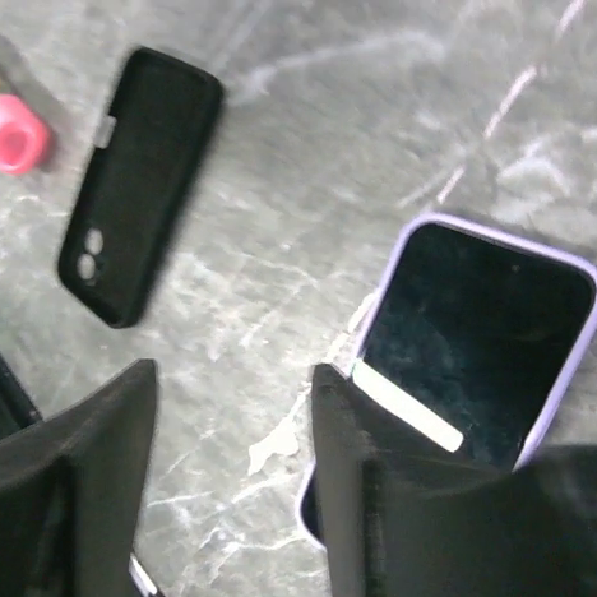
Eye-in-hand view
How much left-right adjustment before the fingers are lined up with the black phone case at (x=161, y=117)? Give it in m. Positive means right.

-0.048

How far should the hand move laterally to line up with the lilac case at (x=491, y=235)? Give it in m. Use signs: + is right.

+0.090

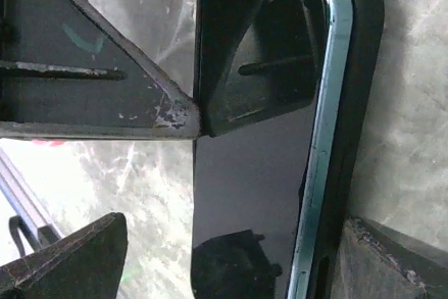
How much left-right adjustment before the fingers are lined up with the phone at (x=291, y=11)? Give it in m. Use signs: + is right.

+0.017

